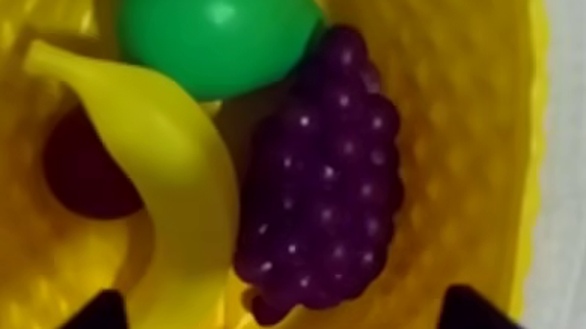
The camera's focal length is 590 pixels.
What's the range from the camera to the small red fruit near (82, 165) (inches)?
Roughly 8.5 inches
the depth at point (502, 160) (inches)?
Roughly 7.2 inches
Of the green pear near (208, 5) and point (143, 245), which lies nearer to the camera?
The green pear near (208, 5)
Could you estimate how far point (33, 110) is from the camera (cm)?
Roughly 20.4 centimetres
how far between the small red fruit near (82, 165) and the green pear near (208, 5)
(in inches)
Roughly 3.2 inches
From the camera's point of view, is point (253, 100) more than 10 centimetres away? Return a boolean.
True
